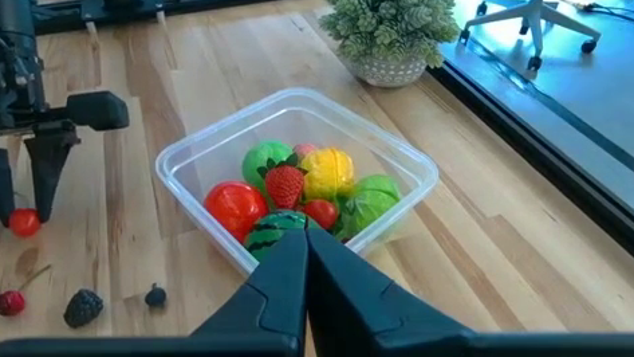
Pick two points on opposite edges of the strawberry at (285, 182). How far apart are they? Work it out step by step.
True size ≈ 3.8 cm
Edge pixels: (277, 162), (295, 204)
Size in the image = √((295 − 277)² + (204 − 162)²) = 46 px
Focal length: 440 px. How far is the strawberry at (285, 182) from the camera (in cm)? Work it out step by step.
Distance from the camera = focal length × true size / size in the image = 440 × 3.8 / 46 = 36.3 cm
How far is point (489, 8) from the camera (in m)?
2.950
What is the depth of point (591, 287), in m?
0.331
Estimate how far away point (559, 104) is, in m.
2.136
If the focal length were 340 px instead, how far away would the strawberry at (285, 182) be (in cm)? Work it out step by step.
Distance from the camera = focal length × true size / size in the image = 340 × 3.8 / 46 = 28.1 cm
